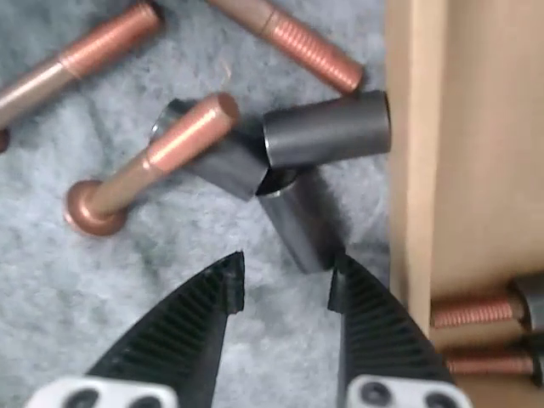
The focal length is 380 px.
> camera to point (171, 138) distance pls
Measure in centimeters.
Roughly 10.9 centimeters from the viewpoint.
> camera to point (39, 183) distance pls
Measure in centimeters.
Roughly 13.7 centimeters from the viewpoint.
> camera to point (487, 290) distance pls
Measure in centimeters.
Roughly 15.4 centimeters from the viewpoint.
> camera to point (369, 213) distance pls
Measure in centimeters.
Roughly 14.3 centimeters from the viewpoint.
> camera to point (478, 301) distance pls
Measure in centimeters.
Roughly 14.9 centimeters from the viewpoint.
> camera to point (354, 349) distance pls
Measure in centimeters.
Roughly 8.7 centimeters from the viewpoint.
